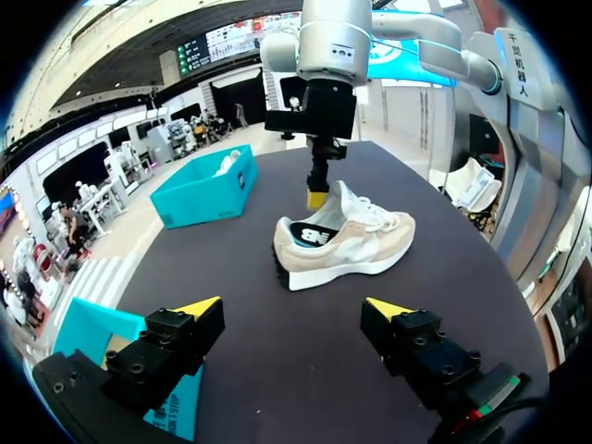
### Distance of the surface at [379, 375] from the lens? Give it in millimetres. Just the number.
191

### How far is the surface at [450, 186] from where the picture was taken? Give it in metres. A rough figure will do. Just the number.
1.14

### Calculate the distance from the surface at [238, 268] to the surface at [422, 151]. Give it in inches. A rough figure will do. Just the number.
162

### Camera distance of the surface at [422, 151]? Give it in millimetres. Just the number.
3085

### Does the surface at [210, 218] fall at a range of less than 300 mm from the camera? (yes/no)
no

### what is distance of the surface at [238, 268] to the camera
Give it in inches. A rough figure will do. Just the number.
16

